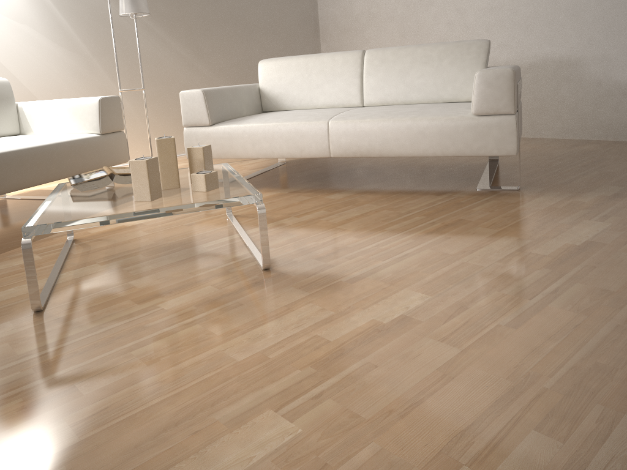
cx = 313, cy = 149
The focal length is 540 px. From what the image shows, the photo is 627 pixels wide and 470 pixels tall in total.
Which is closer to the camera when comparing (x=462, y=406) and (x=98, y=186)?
(x=462, y=406)

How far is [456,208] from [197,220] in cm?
115

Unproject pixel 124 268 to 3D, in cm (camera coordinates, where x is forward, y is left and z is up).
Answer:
(185, 65, -41)

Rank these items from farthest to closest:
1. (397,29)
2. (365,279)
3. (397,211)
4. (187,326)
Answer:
(397,29)
(397,211)
(365,279)
(187,326)

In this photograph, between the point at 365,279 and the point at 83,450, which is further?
the point at 365,279

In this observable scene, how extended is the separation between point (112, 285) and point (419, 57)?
6.94 feet

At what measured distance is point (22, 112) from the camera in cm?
315

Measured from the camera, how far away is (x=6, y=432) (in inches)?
39.4

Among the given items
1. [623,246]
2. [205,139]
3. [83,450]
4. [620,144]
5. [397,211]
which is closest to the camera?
[83,450]

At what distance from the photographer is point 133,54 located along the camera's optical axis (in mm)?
4304

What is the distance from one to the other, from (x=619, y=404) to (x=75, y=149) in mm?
2571

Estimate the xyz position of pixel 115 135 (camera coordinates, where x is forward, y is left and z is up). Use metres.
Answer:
(3.03, 1.12, 0.08)

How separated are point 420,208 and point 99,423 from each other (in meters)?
1.61

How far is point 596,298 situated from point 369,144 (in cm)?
139

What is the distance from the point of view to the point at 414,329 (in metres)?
1.27

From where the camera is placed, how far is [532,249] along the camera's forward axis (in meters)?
1.74

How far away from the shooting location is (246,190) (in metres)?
1.78

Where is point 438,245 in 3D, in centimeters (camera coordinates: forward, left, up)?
(185, -43, -33)

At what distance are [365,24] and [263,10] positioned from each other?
3.26 feet

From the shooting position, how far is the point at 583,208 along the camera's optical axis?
84.5 inches

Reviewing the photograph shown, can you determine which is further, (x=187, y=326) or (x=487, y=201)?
(x=487, y=201)

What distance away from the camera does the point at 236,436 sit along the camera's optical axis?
3.09 ft

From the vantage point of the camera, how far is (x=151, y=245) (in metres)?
2.11
